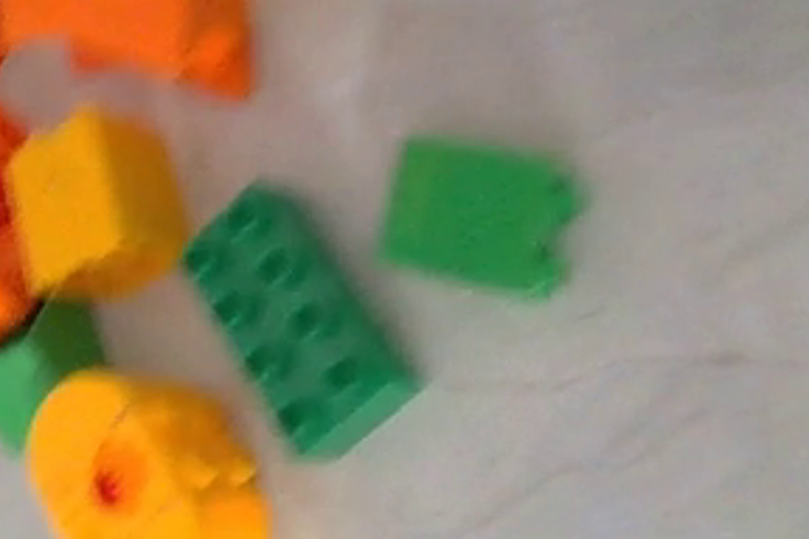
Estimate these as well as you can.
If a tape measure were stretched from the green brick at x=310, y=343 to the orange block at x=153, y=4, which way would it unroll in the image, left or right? left
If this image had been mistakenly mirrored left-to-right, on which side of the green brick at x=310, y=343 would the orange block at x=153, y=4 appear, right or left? right
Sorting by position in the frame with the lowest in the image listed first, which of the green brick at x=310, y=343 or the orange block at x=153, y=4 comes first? the green brick
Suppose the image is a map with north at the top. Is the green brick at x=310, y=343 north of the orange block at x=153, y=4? no
